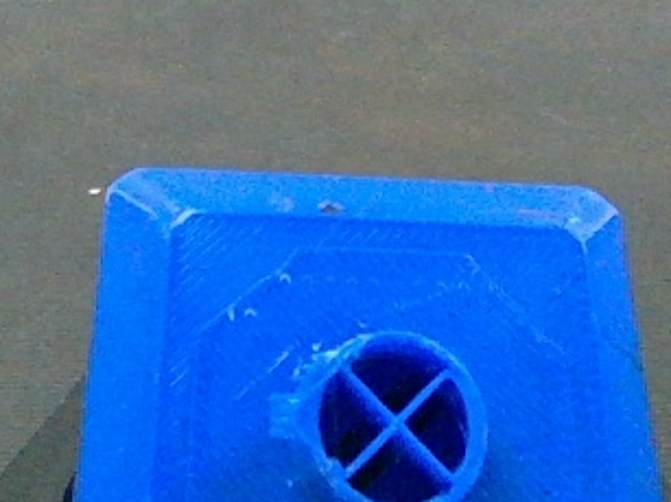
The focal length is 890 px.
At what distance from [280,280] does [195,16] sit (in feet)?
1.54

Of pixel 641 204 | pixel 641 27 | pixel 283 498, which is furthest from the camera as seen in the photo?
pixel 641 27

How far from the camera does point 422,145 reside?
42.5 cm

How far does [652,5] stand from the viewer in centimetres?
50.3

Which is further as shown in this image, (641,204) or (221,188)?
(641,204)

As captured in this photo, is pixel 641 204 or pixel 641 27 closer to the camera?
pixel 641 204

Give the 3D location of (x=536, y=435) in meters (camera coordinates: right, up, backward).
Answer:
(0.015, -0.014, -0.069)

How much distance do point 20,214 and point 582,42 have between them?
0.30 m

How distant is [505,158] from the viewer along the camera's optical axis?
1.368 feet

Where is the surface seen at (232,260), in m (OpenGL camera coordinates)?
(-0.008, -0.001, -0.069)

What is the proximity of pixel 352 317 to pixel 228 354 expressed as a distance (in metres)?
0.01

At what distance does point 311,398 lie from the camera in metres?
0.07

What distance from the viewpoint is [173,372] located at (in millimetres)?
66

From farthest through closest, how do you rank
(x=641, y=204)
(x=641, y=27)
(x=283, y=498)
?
(x=641, y=27) > (x=641, y=204) > (x=283, y=498)

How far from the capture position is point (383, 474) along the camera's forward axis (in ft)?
0.22

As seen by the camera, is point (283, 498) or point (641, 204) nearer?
point (283, 498)

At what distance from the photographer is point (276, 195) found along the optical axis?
0.07 metres

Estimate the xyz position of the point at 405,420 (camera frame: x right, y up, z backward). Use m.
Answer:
(0.005, -0.012, -0.067)

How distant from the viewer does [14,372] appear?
1.111 ft

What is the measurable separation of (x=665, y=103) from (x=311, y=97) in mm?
174

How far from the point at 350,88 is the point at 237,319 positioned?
40.0 centimetres

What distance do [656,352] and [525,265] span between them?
28.8 centimetres

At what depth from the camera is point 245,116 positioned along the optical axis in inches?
17.47
